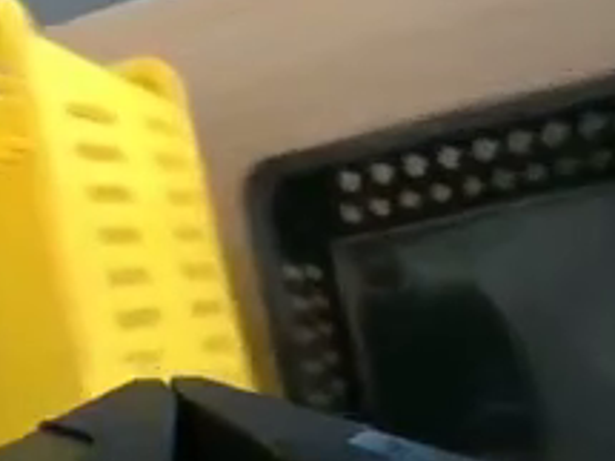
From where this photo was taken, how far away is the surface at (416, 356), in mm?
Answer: 249 millimeters.
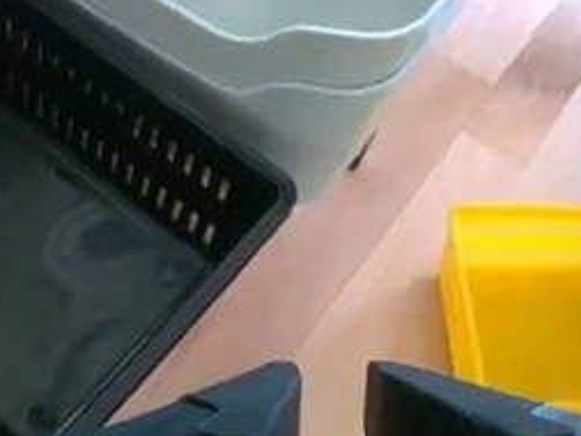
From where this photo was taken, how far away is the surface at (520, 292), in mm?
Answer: 465 millimeters.
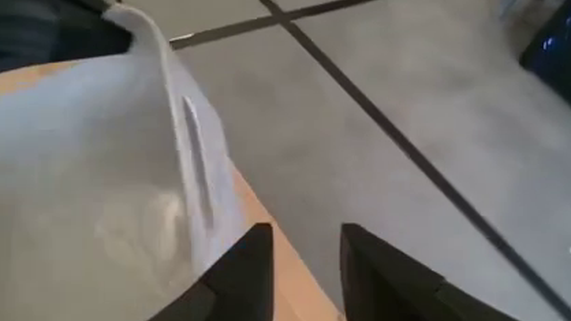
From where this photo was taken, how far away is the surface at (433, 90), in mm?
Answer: 1981 millimeters.
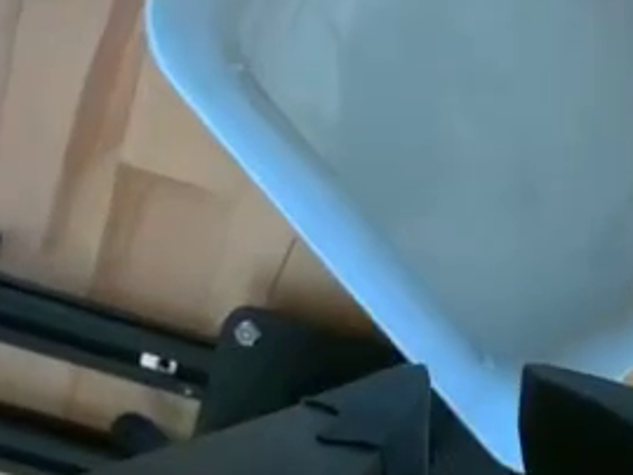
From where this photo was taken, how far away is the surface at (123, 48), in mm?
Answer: 299 millimeters.
